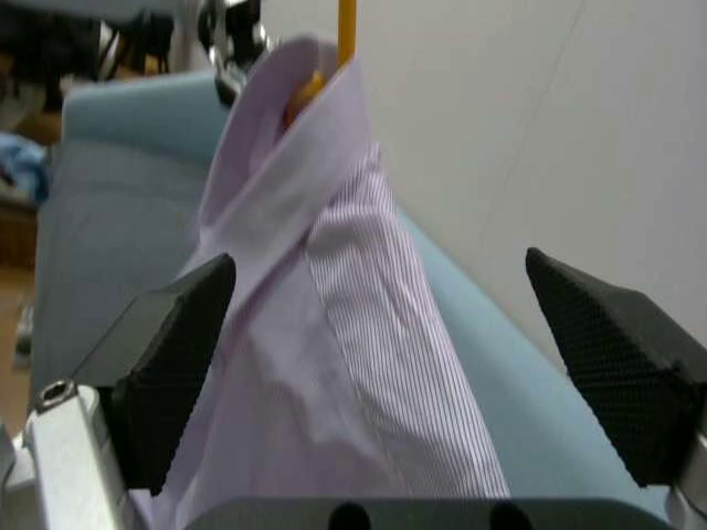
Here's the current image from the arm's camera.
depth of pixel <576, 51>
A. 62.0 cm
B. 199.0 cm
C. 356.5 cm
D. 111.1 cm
A
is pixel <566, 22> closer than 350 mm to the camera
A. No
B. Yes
A
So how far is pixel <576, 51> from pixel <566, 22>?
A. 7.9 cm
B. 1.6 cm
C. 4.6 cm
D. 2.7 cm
C
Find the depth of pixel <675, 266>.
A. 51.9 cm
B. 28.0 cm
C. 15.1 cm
A
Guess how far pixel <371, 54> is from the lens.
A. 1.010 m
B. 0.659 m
A
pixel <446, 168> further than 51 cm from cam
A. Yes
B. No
A
